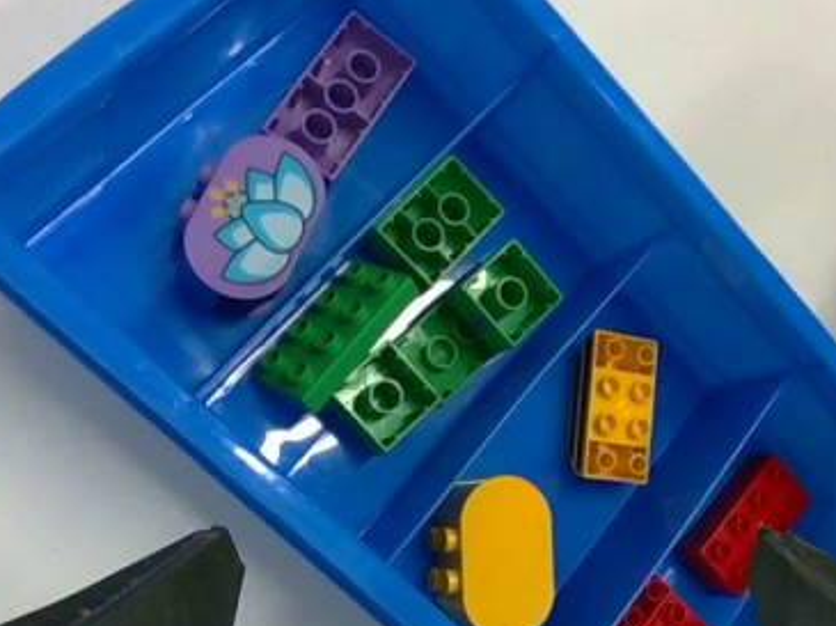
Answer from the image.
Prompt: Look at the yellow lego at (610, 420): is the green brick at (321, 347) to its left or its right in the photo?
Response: left

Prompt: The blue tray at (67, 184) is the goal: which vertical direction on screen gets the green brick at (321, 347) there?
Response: up

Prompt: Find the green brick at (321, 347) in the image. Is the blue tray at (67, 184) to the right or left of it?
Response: left

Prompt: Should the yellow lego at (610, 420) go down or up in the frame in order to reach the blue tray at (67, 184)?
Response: up

